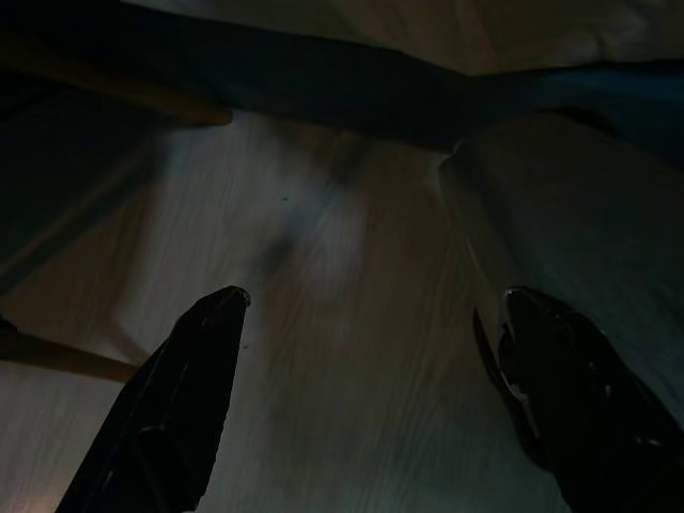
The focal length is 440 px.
How far off is pixel (407, 481) from whoever took this picture?
Maybe 472 millimeters.
How far from the camera would you say pixel (200, 191) is?
It's 561 millimeters away.
Depth to pixel (124, 488), please.
Maybe 63 millimeters.
how about pixel (333, 236), is it farther than 1000 millimeters from the camera
Answer yes or no.
no
Pixel (165, 288) — depth?
About 544 millimeters from the camera.
Estimate the distance from the camera to pixel (418, 146).
It's 515 millimeters away.
Pixel (324, 134) — depth?
Estimated at 553 millimeters.
